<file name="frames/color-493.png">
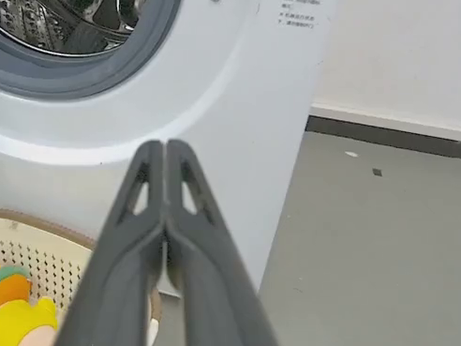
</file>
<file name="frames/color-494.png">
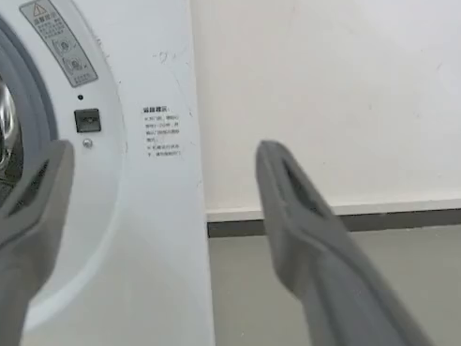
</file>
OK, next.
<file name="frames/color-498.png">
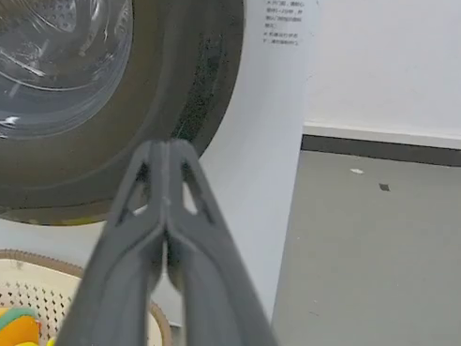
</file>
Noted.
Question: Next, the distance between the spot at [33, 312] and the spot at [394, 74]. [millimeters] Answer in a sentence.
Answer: The distance is about 774 millimetres.

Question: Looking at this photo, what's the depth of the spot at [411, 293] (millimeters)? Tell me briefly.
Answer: Estimated at 789 millimetres.

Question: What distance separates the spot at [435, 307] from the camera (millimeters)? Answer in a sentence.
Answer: The spot at [435, 307] sits about 773 millimetres away.

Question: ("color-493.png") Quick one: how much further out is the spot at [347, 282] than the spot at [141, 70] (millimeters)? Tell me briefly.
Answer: Roughly 325 millimetres farther from the camera.

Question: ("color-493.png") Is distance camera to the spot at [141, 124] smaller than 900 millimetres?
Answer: Yes.

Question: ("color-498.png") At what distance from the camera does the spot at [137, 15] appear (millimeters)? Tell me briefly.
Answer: Roughly 369 millimetres.

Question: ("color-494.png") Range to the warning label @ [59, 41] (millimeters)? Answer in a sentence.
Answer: The warning label @ [59, 41] sits about 370 millimetres away.

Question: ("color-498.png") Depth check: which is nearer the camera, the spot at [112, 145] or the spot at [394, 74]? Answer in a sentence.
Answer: The spot at [112, 145] is nearer the lens.

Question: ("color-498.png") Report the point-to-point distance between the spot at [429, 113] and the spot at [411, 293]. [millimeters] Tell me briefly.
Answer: Roughly 387 millimetres.

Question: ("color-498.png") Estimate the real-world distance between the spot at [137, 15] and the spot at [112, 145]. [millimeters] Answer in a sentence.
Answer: It's about 135 millimetres.

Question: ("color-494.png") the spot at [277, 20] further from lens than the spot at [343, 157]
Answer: No.

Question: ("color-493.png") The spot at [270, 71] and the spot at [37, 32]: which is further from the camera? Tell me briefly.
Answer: The spot at [37, 32], I'd say.

